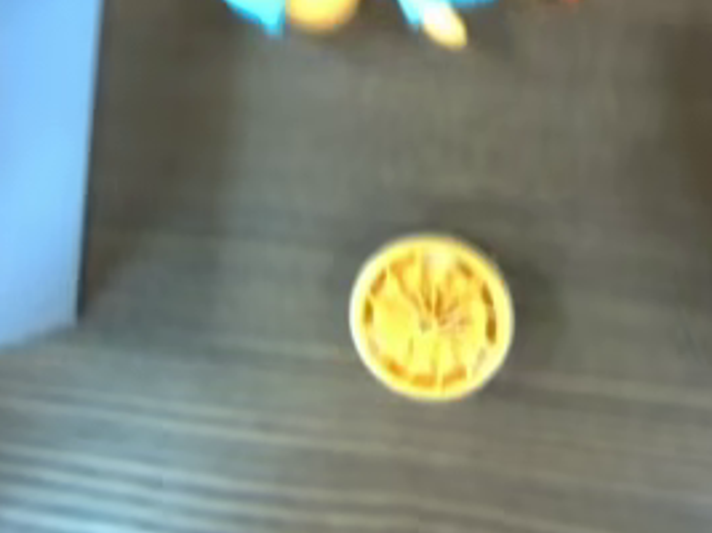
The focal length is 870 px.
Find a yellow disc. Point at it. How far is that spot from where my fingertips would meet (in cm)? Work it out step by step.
Where the fingertips would meet: at (323, 477), depth ≈ 9.5 cm
Yellow disc: at (430, 297), depth ≈ 27.2 cm
Forward = object depth − fingertip depth = 27.2 − 9.5 = 17.7 cm
Right of the fingertips ≈ 3.3 cm
Down from the fingertips ≈ 0.8 cm
Total distance = √(forward² + right² + down²) = √(17.7² + 3.3² + 0.8²) = 18.0 cm
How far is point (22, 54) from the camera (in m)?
0.276
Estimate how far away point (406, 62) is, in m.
0.298
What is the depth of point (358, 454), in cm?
30.1
